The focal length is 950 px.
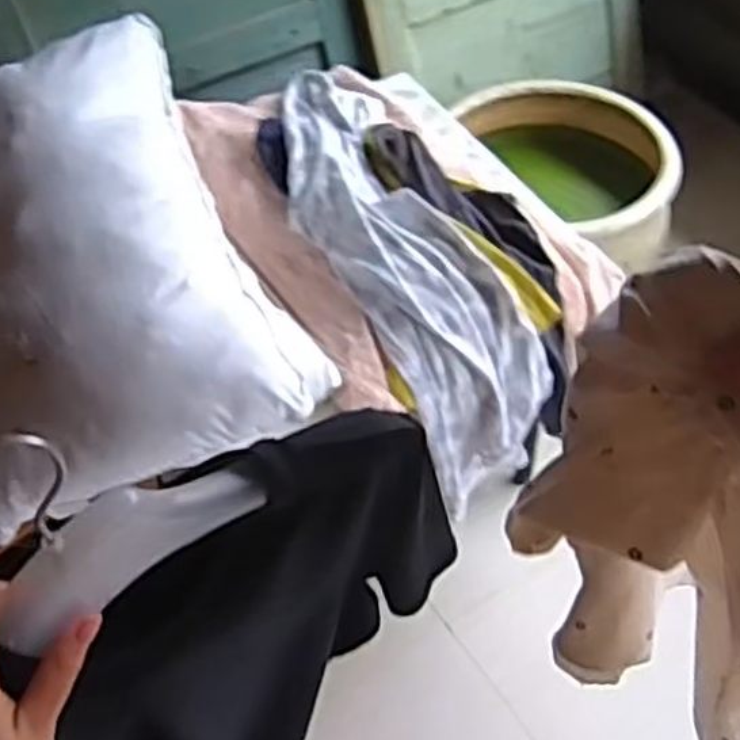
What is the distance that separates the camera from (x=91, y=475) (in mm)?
1094

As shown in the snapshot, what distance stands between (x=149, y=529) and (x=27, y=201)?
84.2 centimetres

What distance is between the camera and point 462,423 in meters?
1.329

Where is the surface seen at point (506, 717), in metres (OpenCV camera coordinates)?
(0.234, 0.597, 1.563)

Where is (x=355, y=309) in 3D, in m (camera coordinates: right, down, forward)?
(-0.017, -0.077, 1.294)

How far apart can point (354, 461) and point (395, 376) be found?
2.269 feet

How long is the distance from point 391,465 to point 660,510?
0.610 ft

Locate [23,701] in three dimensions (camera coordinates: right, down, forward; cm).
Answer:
(-15.4, 14.9, 42.2)

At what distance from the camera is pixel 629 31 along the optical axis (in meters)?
2.394

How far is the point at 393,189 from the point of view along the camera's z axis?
1413mm

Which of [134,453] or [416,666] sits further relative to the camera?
[416,666]

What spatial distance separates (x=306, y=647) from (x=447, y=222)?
0.730 m

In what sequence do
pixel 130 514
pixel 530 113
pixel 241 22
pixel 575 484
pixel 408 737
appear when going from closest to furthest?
pixel 130 514
pixel 575 484
pixel 408 737
pixel 241 22
pixel 530 113

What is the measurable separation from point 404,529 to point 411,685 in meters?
1.036

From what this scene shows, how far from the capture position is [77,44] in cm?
138.9

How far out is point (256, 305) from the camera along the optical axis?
1189mm

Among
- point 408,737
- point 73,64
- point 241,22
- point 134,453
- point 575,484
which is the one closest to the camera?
point 575,484

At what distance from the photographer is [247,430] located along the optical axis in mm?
1095

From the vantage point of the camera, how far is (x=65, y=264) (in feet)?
3.766

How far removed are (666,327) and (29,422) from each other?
2.776 ft

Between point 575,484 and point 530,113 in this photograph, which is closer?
point 575,484

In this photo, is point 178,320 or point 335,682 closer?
point 178,320

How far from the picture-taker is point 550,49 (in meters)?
2.328
